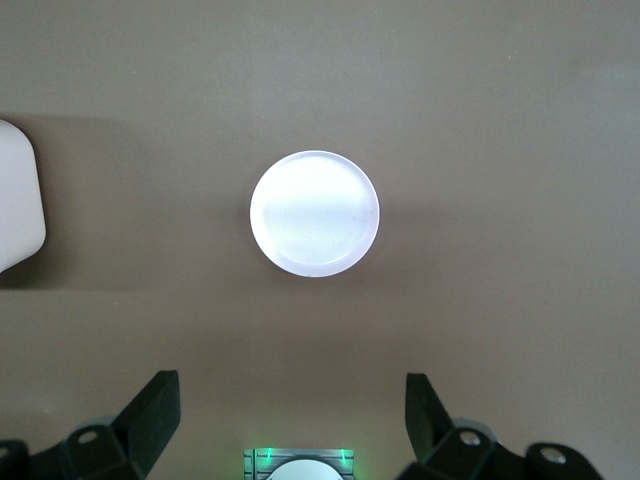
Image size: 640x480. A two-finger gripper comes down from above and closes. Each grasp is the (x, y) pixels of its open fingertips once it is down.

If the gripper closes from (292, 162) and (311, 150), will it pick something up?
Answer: No

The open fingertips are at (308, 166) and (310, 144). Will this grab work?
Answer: Yes

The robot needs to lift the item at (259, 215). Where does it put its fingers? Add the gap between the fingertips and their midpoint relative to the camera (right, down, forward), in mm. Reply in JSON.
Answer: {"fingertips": [[286, 282], [298, 245]], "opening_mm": 61, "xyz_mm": [-46, 33, 586]}

